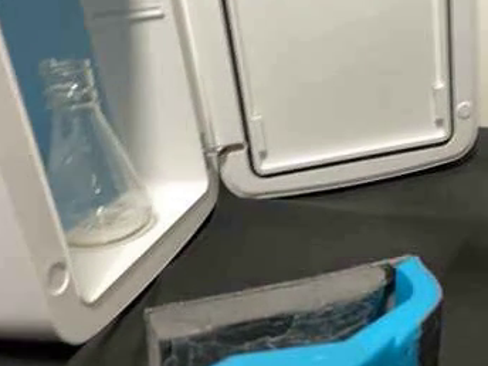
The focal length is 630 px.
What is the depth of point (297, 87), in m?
0.592
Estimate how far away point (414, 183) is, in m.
0.621
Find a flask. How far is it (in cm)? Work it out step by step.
Location: (94, 162)
Endpoints: (57, 58), (114, 241)
Apparent span = √((114 - 57)² + (241 - 58)²) = 192 px
Actual span ≈ 14.5 cm
Distance = focal length · actual span / apparent span = 630 · 14.5 / 192 = 47.6 cm
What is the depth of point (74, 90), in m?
0.473
